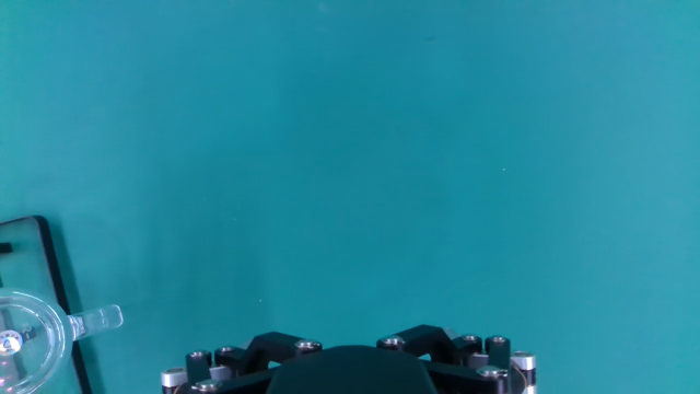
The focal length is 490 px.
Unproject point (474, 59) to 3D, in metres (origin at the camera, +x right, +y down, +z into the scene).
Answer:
(0.107, -0.129, 0.444)

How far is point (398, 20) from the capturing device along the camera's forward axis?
0.44 meters

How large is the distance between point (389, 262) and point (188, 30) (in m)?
0.27

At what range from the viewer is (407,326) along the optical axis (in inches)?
17.59

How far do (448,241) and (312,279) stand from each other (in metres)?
0.13

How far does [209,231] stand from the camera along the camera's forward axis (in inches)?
17.45

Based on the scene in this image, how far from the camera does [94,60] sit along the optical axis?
43.9 cm

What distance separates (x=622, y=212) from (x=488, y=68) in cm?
17.8

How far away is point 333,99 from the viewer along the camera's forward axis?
44.3cm

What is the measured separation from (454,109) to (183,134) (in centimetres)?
24.4

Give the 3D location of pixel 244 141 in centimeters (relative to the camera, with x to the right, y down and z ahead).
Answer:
(-9.8, -5.6, 44.2)

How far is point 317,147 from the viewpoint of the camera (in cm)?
44.3

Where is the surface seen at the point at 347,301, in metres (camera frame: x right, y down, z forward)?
(-0.006, 0.088, 0.446)

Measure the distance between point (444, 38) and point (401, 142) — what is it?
3.94 inches

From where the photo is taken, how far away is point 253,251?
1.456ft

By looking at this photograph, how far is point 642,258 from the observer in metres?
0.45

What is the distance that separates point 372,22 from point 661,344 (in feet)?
1.28

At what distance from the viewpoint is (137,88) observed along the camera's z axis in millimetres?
440
